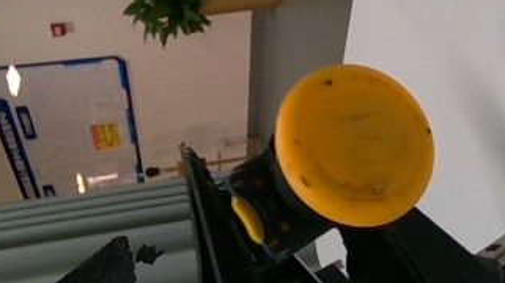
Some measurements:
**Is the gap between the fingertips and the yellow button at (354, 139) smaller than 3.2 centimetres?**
No.

